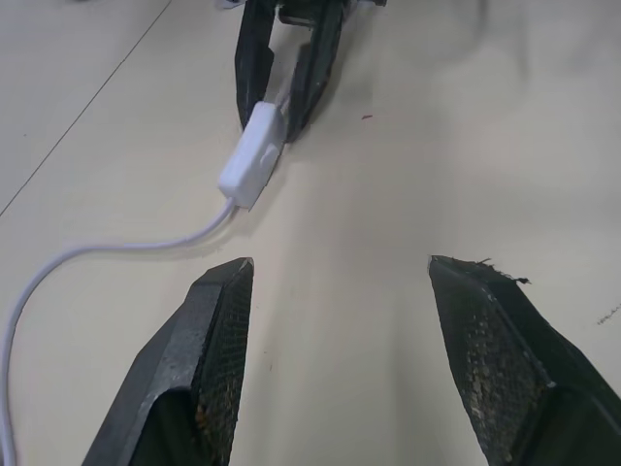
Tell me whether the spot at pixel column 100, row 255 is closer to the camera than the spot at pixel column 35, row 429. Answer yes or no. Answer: no
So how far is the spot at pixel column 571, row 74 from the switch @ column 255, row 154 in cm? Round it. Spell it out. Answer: eighteen centimetres
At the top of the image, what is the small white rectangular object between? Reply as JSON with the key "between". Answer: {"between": "two black gripper fingers"}
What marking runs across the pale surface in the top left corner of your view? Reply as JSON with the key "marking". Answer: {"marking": "a thin dark line"}
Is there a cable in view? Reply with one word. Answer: Yes
